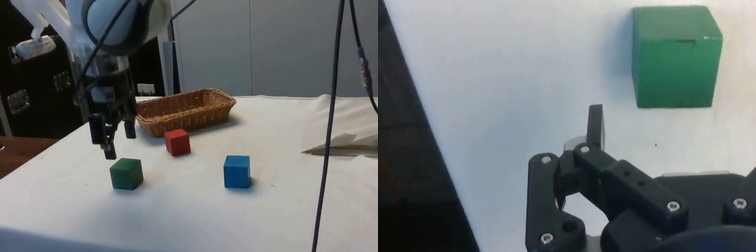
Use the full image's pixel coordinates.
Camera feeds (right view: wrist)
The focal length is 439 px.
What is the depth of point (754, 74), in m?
0.330
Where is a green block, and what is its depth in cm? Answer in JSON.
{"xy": [673, 56], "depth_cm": 26.3}
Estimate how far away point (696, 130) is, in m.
0.362
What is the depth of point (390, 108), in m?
1.233
